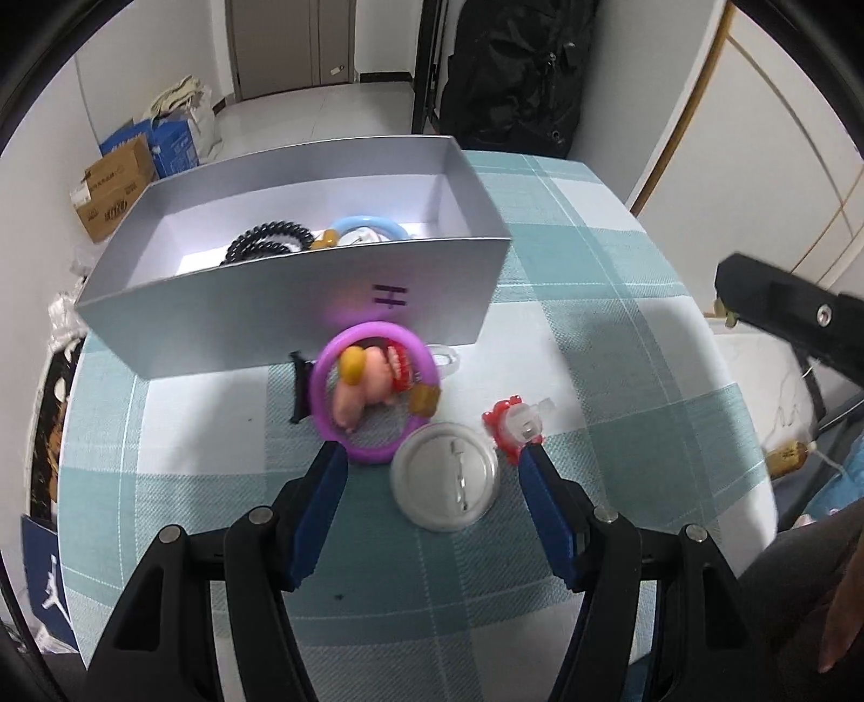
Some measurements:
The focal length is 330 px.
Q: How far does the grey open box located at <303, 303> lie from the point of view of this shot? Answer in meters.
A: 0.110
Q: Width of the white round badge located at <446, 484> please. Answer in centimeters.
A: 4.2
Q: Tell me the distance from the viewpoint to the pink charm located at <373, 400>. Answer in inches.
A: 4.9
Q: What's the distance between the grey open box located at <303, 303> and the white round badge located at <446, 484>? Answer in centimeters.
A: 8.4
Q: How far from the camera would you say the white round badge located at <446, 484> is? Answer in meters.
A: 0.118
